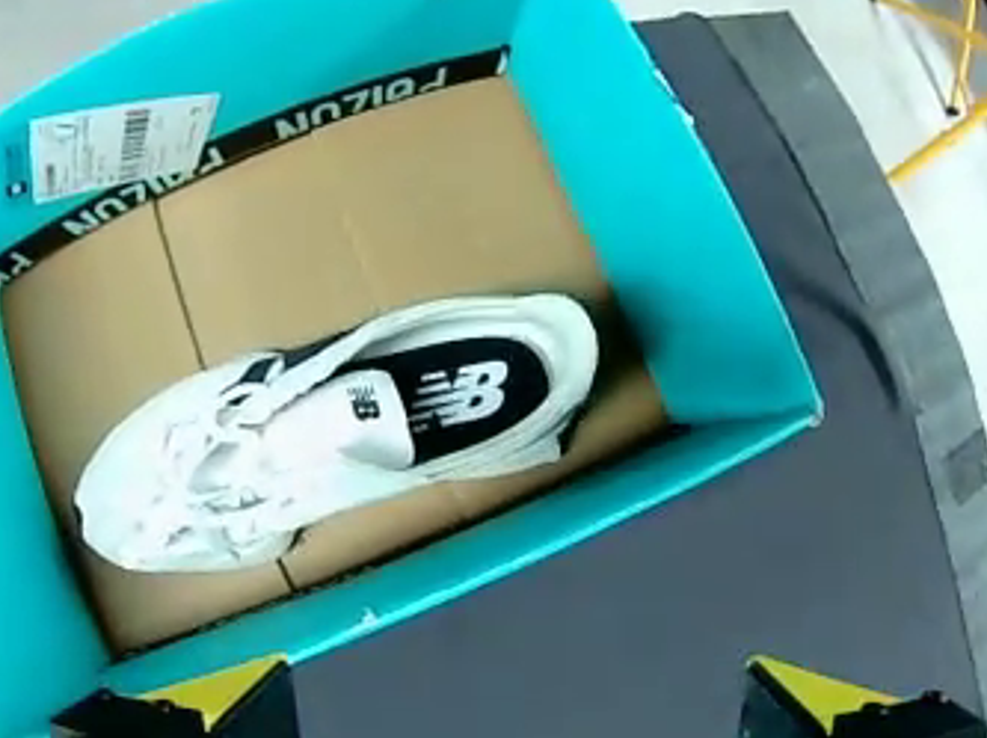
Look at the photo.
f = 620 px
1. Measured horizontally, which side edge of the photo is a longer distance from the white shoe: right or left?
Right
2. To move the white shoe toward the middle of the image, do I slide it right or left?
Right
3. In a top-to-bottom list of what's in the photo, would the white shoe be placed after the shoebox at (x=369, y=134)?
Yes
